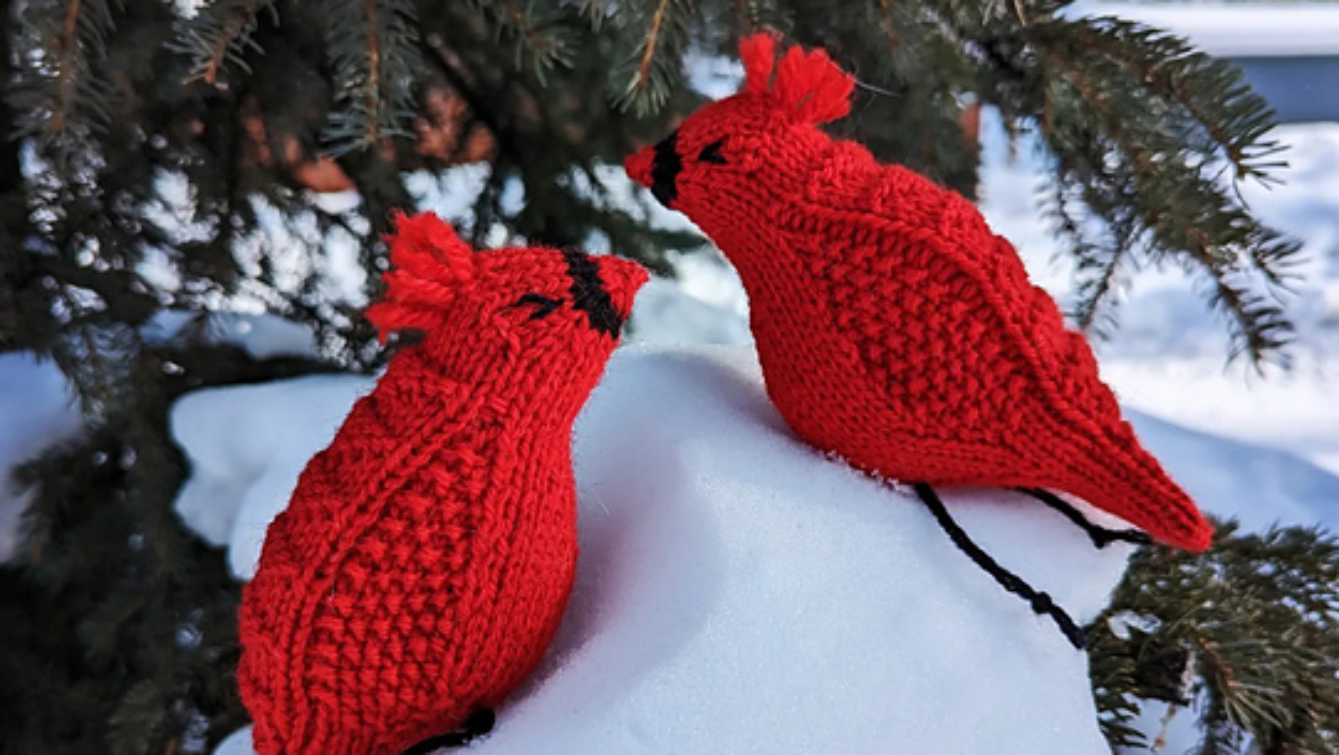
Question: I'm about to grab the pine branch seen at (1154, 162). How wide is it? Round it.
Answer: ~8cm

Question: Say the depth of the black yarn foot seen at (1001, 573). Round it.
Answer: ~41cm

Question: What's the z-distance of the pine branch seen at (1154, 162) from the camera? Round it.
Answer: ~54cm

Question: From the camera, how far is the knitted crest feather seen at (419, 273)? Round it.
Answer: ~38cm

